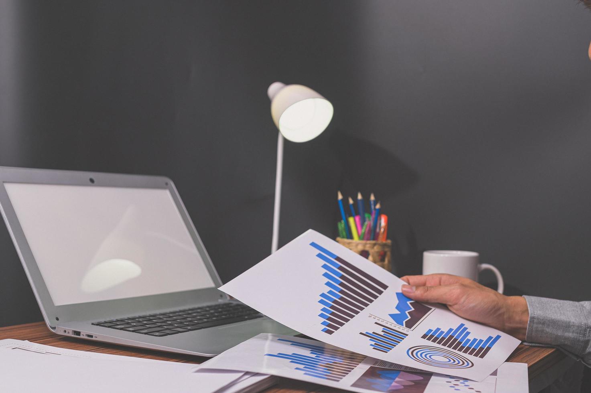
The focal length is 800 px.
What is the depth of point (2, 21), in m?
1.065
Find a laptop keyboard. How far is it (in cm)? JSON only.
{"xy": [183, 320], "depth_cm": 90.9}
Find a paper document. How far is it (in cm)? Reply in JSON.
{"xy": [353, 369], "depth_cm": 74.4}
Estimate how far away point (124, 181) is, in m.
1.066
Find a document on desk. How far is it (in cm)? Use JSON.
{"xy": [366, 310], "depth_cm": 84.4}
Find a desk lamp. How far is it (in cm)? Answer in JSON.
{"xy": [294, 127], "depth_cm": 115.2}
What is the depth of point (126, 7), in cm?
122.7
